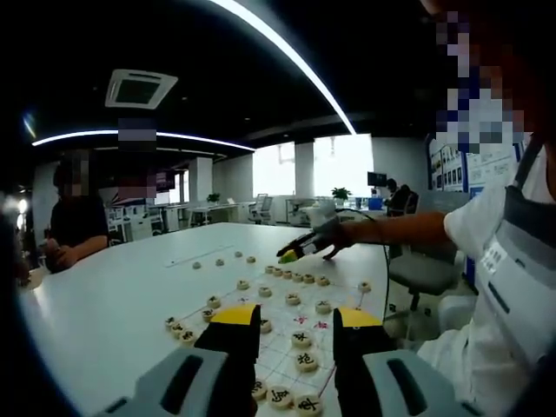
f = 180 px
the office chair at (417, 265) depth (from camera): 878 mm
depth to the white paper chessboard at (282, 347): 201 mm
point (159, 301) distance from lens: 278 mm
